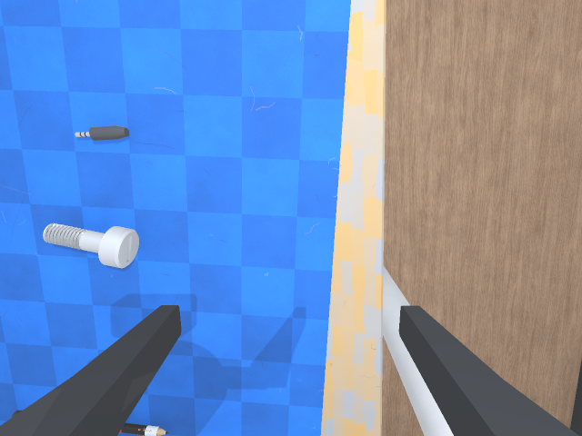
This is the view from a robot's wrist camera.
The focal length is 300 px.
Prompt: Camera distance of the plug at x=105, y=133, in inches?
Response: approx. 8.6 inches

Prompt: Judging by depth only, is the bolt at x=107, y=245 nearer to the viewer than the point at x=566, y=351? Yes or no?
Response: yes

Prompt: How far does the point at x=526, y=76 lie from the point of view of this shot, in inches?
Response: approx. 33.7 inches

Prompt: Calculate the distance from the point at x=194, y=182 to the plug at x=105, y=133. In inches, please.
Response: approx. 2.8 inches

Prompt: So how far is the bolt at x=107, y=245 from the point at x=306, y=317, in inches?
Response: approx. 6.4 inches

Prompt: Measure how far the point at x=50, y=274 and the point at x=3, y=391 are from each other. In inches, please.
Response: approx. 5.4 inches

